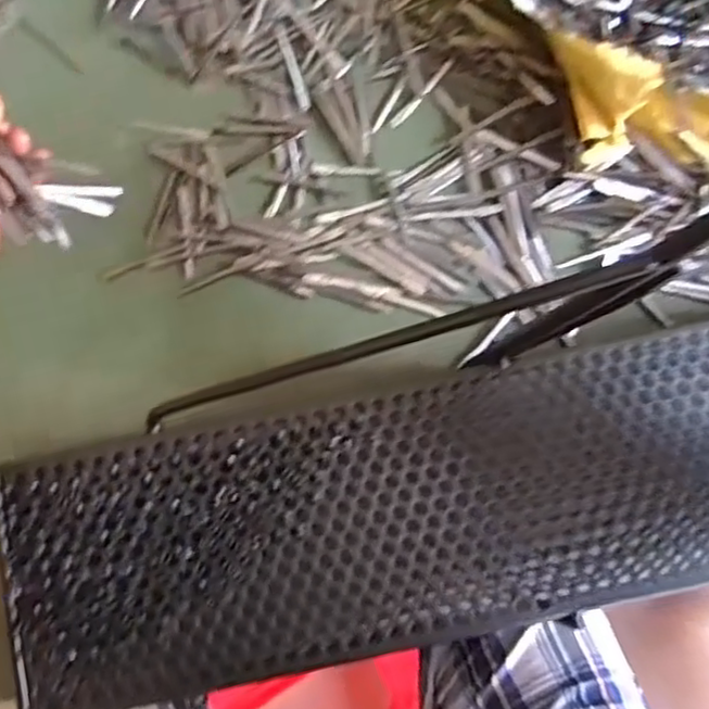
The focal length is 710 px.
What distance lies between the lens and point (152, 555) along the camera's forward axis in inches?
14.64

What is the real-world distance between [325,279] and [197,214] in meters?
0.102

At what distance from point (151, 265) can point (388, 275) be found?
0.166 metres

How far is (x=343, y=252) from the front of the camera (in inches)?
19.63

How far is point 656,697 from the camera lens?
1.114 meters

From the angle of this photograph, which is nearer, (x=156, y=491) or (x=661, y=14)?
(x=156, y=491)

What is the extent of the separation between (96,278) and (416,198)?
0.774 feet

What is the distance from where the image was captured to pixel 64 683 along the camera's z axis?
13.78 inches

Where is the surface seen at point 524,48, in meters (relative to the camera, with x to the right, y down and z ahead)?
(0.118, -0.229, 0.559)

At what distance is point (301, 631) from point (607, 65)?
0.408m

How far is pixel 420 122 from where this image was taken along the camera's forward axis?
536mm

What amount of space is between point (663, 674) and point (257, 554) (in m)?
0.949

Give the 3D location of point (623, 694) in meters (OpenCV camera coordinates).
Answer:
(0.179, 0.238, 0.540)

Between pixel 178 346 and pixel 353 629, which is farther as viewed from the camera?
pixel 178 346

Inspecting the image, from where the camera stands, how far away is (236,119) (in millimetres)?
511

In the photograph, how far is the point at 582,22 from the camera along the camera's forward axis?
50.2 centimetres

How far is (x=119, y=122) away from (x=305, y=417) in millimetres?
270

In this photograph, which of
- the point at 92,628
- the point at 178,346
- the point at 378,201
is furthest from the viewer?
the point at 378,201

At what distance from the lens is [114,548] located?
36.9 cm

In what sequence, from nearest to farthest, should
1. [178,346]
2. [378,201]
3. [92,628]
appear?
1. [92,628]
2. [178,346]
3. [378,201]

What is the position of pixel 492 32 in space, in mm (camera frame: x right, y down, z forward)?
(95, -242, 559)

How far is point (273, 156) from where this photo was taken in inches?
20.11
